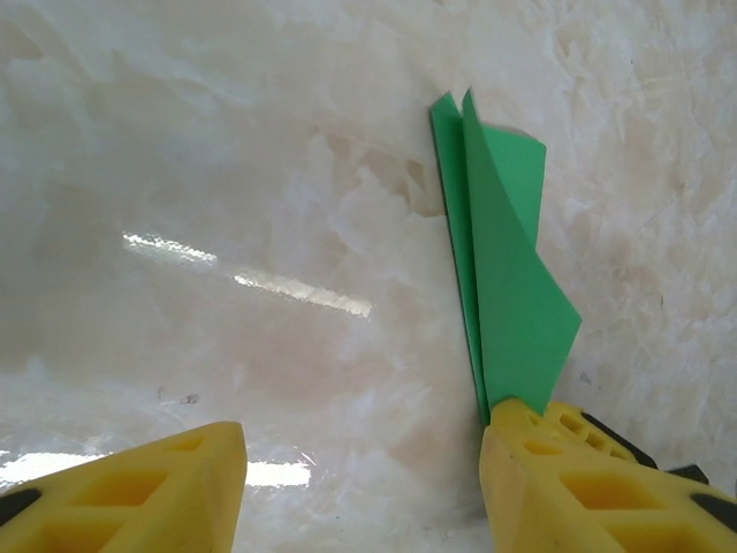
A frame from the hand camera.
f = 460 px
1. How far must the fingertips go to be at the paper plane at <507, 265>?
5.0 inches.
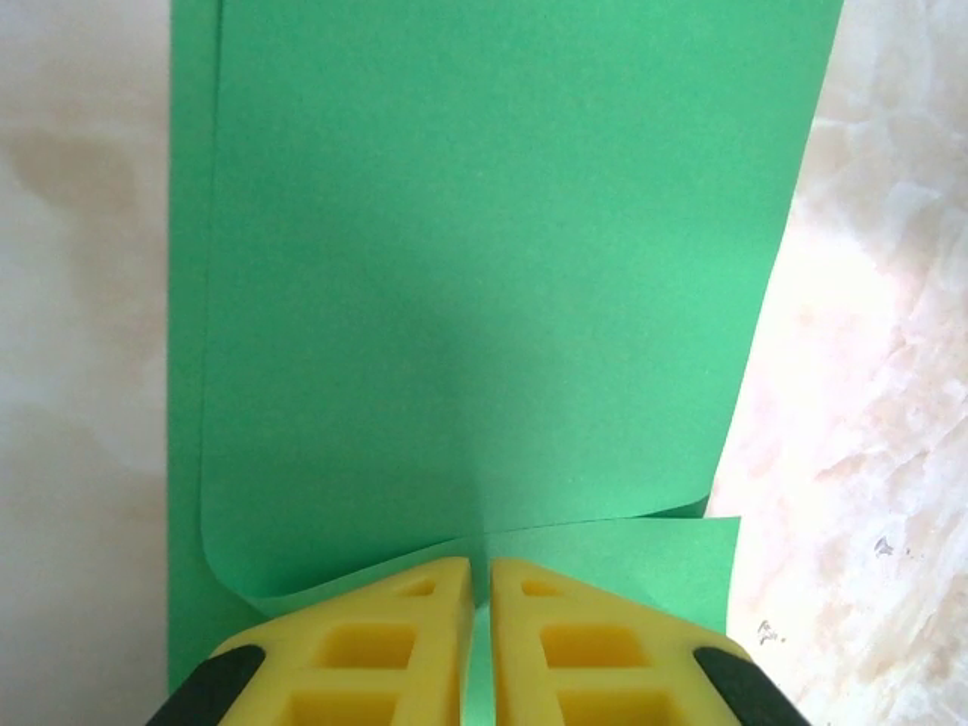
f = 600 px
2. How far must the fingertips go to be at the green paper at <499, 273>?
1.9 inches.
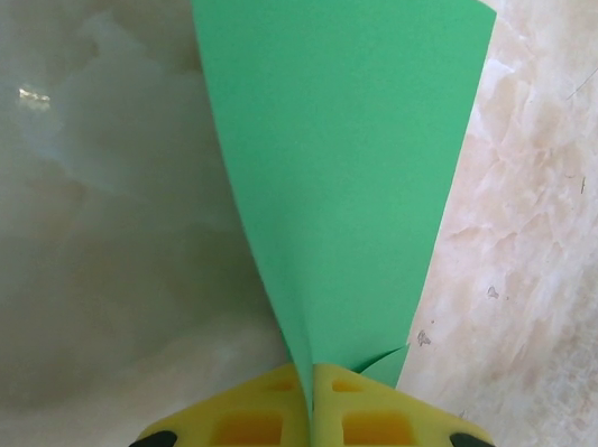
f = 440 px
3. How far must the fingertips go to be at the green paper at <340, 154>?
2.4 inches.
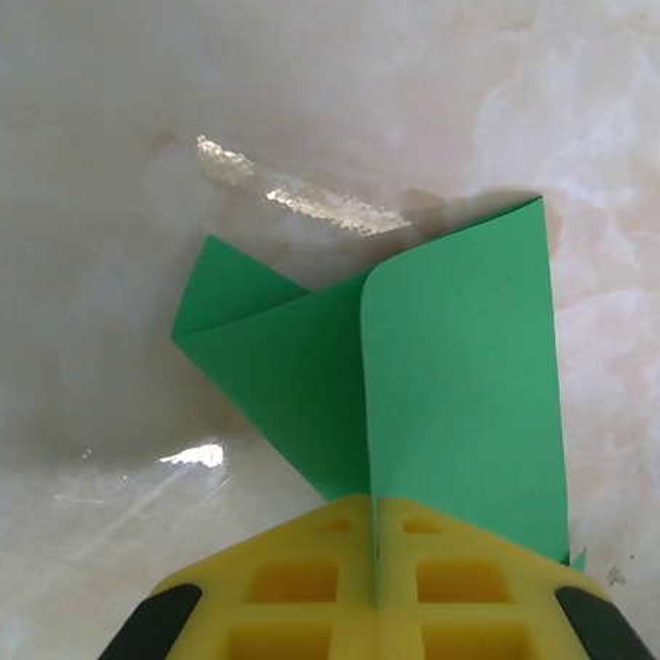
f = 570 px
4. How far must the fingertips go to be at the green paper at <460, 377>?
1.5 inches.
